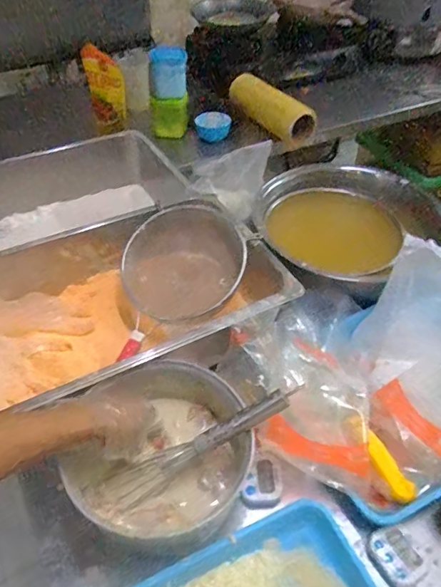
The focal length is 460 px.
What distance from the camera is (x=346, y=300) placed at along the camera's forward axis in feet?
2.605

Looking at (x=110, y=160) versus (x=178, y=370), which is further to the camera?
(x=110, y=160)

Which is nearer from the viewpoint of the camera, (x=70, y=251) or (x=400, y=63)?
(x=70, y=251)

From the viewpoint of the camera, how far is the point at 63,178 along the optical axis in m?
1.109

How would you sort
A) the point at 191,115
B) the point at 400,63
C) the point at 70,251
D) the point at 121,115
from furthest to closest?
the point at 400,63
the point at 191,115
the point at 121,115
the point at 70,251

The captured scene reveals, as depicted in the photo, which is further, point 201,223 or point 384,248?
point 384,248

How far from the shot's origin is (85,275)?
869mm

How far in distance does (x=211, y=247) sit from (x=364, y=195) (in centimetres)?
37.5

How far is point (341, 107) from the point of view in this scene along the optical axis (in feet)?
5.600

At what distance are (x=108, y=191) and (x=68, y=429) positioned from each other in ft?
2.584

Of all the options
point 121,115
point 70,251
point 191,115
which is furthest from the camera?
point 191,115

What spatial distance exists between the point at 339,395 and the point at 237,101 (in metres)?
0.913

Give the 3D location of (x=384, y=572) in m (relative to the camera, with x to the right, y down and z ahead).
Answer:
(0.204, 0.346, 0.568)

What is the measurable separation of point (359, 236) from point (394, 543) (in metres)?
0.646

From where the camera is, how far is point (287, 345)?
698 mm

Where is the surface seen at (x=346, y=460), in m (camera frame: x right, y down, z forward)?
(0.168, 0.223, 0.612)

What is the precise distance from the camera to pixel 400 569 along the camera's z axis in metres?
0.569

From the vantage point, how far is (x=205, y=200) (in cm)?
88.1

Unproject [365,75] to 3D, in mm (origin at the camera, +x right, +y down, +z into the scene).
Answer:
(530, -798, 1674)

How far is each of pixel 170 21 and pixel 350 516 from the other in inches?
74.84

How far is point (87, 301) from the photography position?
873 millimetres

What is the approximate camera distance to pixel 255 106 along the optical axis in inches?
49.23

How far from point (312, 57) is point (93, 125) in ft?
2.811
